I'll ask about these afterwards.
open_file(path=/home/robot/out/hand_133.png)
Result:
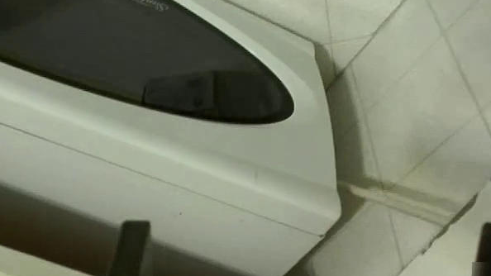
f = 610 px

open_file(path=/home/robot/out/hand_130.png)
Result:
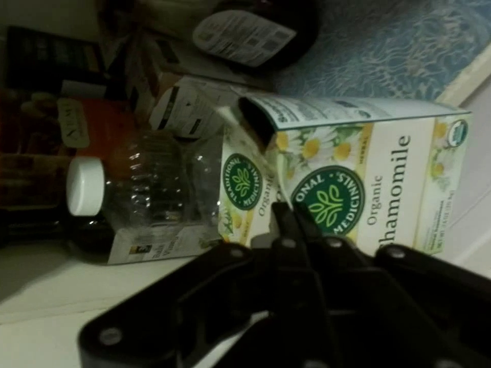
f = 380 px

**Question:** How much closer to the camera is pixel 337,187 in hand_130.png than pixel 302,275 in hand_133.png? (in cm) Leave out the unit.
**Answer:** 41.2

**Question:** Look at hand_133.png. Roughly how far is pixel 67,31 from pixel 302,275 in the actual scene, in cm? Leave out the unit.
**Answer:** 31.7

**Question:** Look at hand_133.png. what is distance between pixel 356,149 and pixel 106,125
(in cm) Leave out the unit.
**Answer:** 29.3

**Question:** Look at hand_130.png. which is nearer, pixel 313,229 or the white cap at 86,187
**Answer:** pixel 313,229

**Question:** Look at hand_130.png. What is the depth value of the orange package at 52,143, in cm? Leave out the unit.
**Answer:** 30.4

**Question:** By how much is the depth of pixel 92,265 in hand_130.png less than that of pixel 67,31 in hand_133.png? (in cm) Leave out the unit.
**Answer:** 13.8

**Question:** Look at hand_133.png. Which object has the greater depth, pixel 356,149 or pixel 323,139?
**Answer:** pixel 356,149

